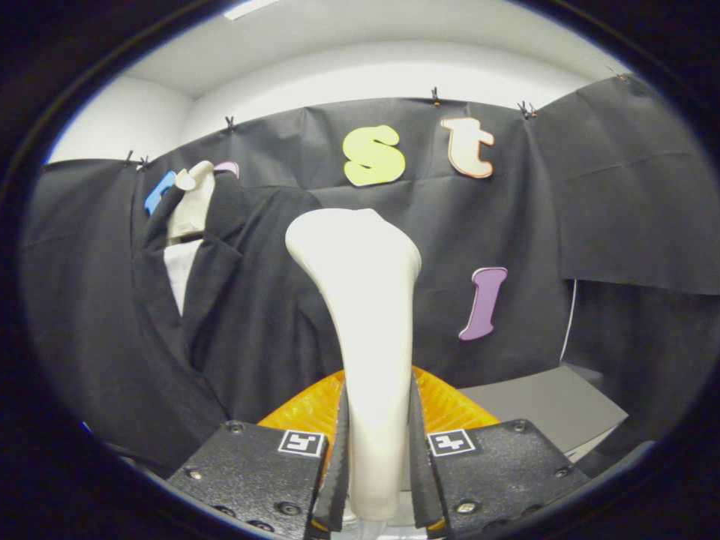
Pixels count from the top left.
the white steamer at x=364, y=300 distance from lens: 128 mm
nearer the camera, the spot at pixel x=371, y=395 or the black jacket at x=226, y=315: the spot at pixel x=371, y=395
camera range to the spot at pixel x=304, y=418: 82 mm
straight-line distance the spot at pixel x=473, y=119 to the white steamer at x=364, y=300: 881 mm
nearer of the spot at pixel x=473, y=119 and the spot at pixel x=197, y=318: the spot at pixel x=197, y=318
